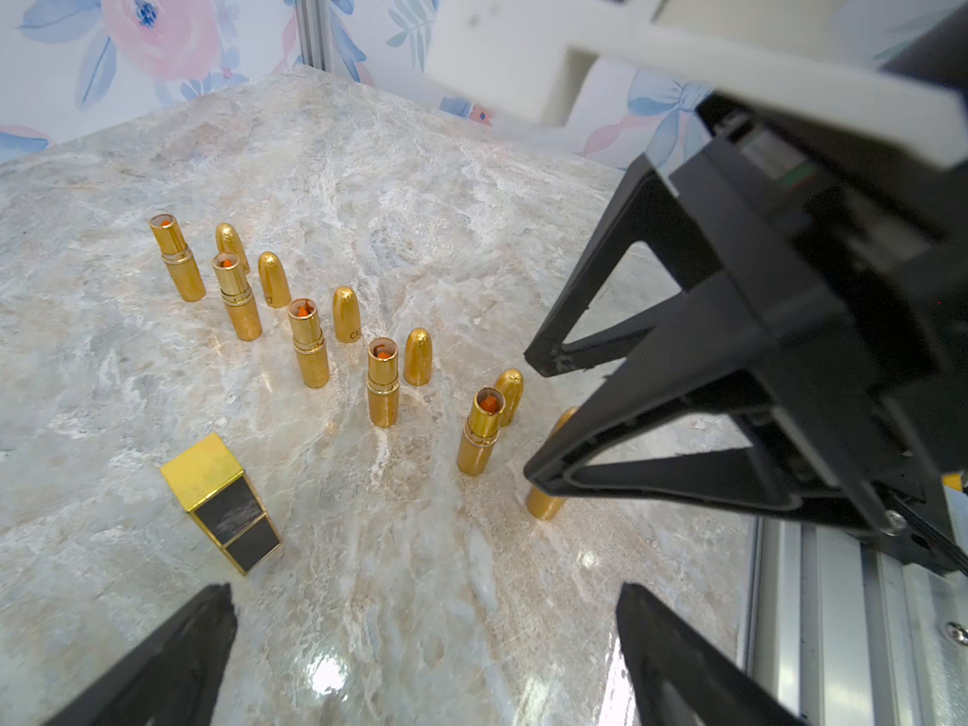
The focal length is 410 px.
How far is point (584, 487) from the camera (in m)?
0.130
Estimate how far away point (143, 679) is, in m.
0.064
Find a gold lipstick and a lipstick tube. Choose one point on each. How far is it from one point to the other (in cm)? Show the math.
Gold lipstick: at (166, 228), depth: about 27.7 cm
Lipstick tube: at (303, 311), depth: about 23.9 cm
Gap in the image plane: about 12.0 cm
Depth gap = 27.7 - 23.9 = 3.8 cm
Straight-line distance = sqrt(gap in the image plane^2 + depth gap^2) = sqrt(12.0^2 + 3.8^2) = 12.6 cm
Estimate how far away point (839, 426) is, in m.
0.074
